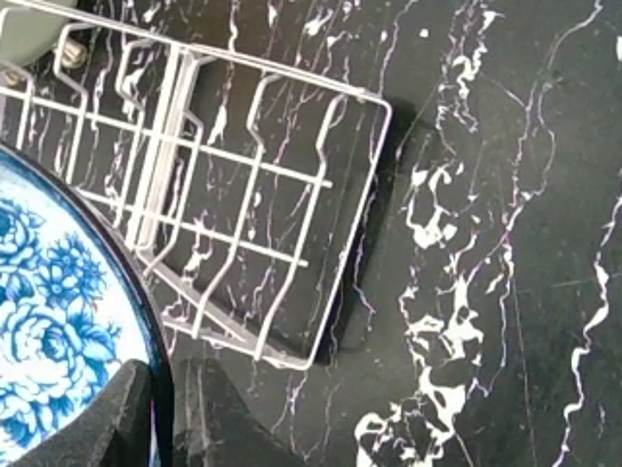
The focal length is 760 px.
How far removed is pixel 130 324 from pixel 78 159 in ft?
1.82

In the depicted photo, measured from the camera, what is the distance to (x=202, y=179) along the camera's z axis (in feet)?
1.75

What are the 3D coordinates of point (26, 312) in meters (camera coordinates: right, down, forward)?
(-0.061, 0.017, 0.158)

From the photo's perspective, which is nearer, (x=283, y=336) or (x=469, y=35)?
(x=469, y=35)

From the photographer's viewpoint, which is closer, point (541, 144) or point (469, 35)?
point (541, 144)

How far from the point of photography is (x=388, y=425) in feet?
1.32

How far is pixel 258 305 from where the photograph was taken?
0.48m

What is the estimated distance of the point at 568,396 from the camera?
33.7 centimetres

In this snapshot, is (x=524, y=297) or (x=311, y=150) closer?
(x=524, y=297)

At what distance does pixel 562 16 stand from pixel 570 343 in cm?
14.2

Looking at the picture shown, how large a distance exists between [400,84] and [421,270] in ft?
0.33

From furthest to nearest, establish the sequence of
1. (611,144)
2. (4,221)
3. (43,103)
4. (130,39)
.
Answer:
(43,103) → (130,39) → (611,144) → (4,221)

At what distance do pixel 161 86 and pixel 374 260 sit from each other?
0.25 m

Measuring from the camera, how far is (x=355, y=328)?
1.388 feet

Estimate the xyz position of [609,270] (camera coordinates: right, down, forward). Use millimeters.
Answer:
(121, 16, 330)

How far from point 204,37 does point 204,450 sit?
483 mm

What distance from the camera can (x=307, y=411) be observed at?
444 millimetres

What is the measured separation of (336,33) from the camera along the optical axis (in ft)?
1.48

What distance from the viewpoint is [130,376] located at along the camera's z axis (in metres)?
0.12

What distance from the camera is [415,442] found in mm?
389

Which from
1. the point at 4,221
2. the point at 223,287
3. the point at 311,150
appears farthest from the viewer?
the point at 223,287

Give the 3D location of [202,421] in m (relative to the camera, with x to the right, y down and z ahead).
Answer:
(-0.015, 0.026, 0.103)

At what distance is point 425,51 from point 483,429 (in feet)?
0.62
